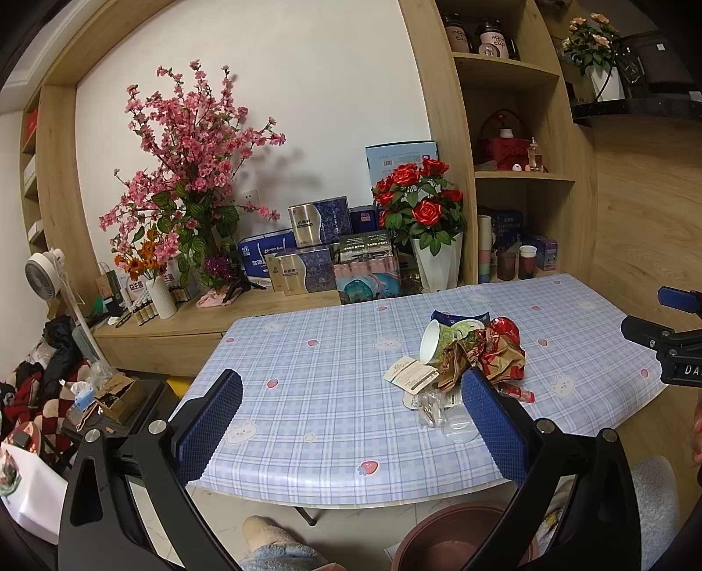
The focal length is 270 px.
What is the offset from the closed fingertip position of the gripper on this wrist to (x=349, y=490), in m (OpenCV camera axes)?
(0.001, 0.254, 0.184)

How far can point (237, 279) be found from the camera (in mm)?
1140

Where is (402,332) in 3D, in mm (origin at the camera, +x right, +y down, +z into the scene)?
(132, 101, 652)

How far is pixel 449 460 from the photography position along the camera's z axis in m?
0.324

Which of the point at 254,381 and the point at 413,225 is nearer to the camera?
the point at 254,381

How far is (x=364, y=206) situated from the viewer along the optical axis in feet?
3.552

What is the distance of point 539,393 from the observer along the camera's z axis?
0.379m

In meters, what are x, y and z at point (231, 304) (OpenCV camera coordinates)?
(-0.501, 0.054, 1.074)

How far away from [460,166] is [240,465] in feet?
3.041

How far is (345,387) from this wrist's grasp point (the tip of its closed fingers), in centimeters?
41.4

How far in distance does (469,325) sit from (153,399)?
1153 millimetres

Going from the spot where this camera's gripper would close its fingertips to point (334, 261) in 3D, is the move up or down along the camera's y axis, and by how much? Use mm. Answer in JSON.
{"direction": "up", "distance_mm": 139}

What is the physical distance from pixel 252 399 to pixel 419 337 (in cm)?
40.3

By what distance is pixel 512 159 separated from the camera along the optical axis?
77.2cm

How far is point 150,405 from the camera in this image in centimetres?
79.3

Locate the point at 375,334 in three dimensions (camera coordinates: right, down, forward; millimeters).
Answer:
(67, 105, 666)

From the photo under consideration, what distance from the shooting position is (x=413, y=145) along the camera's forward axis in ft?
2.907

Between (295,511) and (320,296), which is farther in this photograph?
(320,296)

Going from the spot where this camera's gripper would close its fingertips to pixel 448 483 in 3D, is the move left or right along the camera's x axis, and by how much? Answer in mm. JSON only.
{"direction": "right", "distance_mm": 142}

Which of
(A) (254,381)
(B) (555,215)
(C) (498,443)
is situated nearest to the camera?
(C) (498,443)

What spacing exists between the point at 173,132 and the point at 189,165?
0.160 m

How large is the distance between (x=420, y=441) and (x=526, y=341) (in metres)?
0.349

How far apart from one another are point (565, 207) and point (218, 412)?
1.097 metres

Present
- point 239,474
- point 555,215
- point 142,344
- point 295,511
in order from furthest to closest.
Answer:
point 142,344 > point 555,215 > point 295,511 > point 239,474

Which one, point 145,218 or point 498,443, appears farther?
point 145,218

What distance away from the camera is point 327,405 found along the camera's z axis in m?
0.475

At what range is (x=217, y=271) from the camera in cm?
108.8
